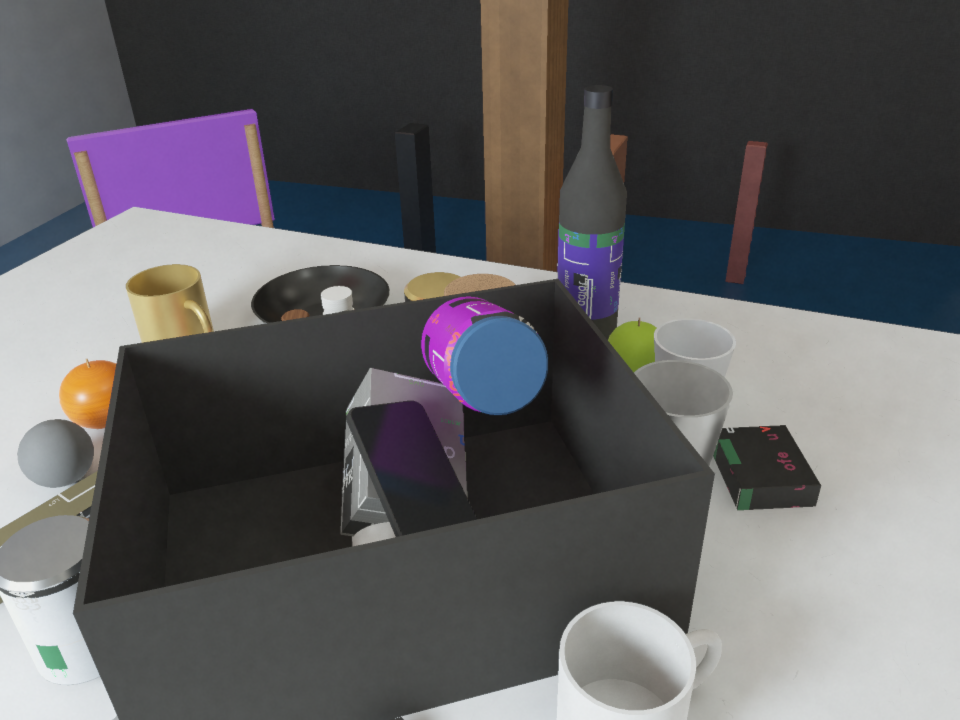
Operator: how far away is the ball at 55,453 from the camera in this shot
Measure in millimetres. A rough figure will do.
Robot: 771
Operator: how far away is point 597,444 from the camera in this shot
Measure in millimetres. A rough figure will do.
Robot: 745
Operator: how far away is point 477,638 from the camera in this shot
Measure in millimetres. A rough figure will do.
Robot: 567
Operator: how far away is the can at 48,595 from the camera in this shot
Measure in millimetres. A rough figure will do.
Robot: 564
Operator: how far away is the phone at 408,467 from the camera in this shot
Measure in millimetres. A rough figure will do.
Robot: 636
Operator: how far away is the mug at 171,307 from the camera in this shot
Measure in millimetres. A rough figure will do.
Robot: 945
